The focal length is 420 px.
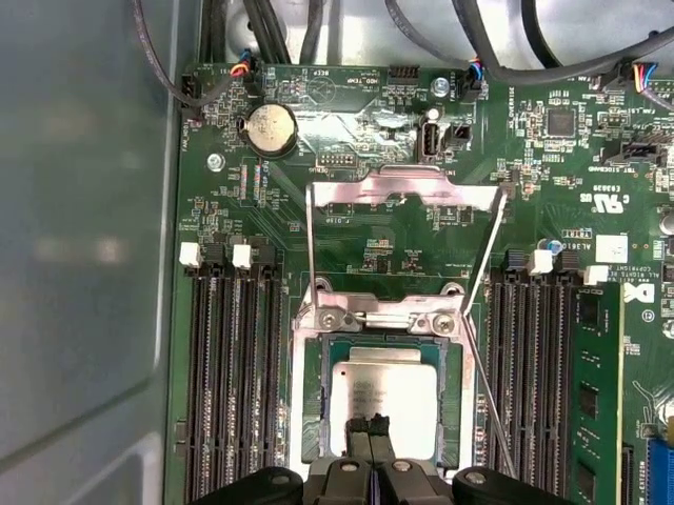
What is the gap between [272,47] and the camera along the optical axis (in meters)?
0.188

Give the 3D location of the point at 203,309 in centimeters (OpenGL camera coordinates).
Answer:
(-5.5, -2.1, -17.3)

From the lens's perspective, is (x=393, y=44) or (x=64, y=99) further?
(x=393, y=44)

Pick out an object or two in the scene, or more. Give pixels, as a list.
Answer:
- cpu cover (405, 193)

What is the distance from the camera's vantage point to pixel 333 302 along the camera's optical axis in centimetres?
17.0

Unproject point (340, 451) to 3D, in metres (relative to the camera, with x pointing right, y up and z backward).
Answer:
(0.002, -0.076, -0.164)

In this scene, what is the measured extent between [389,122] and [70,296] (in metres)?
0.134

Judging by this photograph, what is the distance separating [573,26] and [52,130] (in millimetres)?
214

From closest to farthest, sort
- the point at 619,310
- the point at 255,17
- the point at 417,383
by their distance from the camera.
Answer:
the point at 619,310 < the point at 417,383 < the point at 255,17

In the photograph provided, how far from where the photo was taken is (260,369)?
17.5cm

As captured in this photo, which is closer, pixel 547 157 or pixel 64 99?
pixel 64 99

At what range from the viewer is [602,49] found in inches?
7.48

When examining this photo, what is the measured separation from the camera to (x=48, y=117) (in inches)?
4.14

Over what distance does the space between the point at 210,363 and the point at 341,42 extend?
15.6cm

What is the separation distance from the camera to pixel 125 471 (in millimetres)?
152

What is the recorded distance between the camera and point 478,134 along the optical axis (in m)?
0.176

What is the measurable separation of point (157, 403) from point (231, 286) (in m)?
0.057

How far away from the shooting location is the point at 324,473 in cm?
10.3
